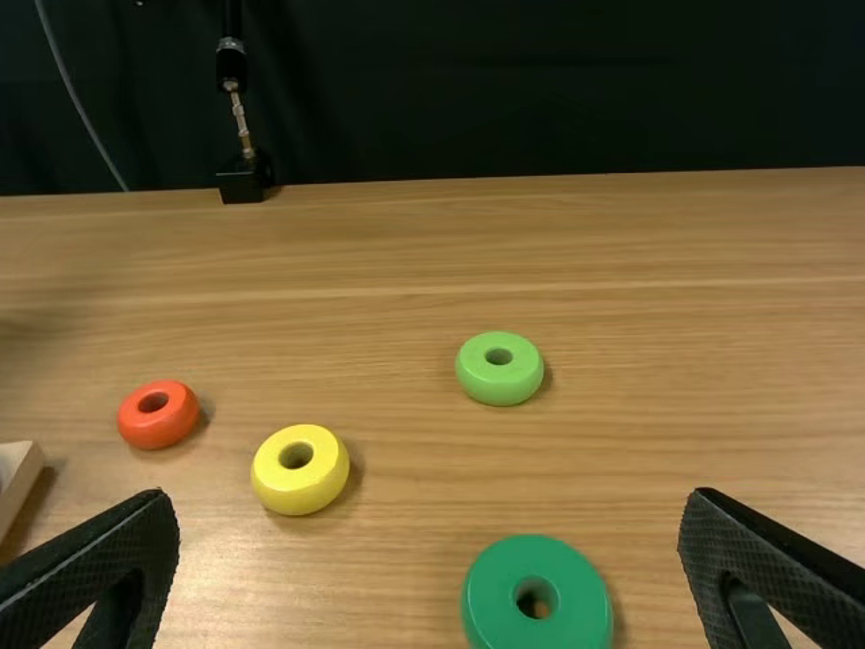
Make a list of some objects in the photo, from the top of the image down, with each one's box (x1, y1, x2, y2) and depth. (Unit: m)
1. light green ring: [455, 331, 545, 406]; 0.308 m
2. red ring: [118, 380, 200, 450]; 0.292 m
3. yellow ring: [251, 425, 350, 515]; 0.256 m
4. dark green ring: [462, 535, 614, 649]; 0.193 m

